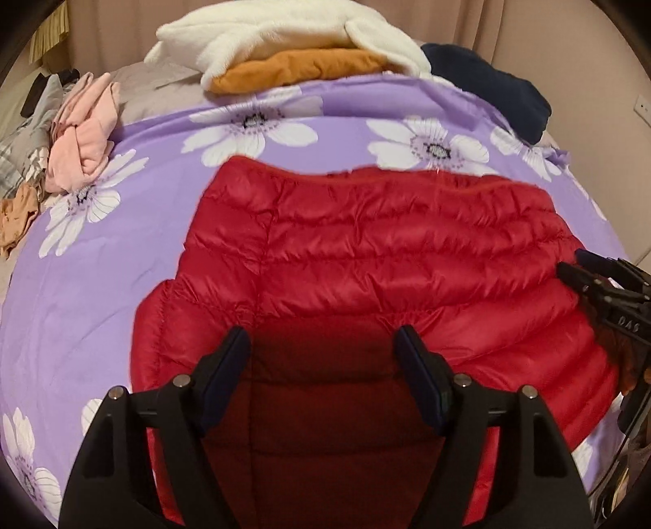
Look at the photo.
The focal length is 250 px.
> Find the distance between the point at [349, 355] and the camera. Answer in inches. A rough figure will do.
4 inches
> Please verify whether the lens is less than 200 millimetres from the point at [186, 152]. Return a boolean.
False
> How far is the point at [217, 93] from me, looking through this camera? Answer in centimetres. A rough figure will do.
31 centimetres
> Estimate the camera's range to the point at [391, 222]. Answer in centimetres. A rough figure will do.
14 centimetres
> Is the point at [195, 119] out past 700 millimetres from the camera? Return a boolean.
False
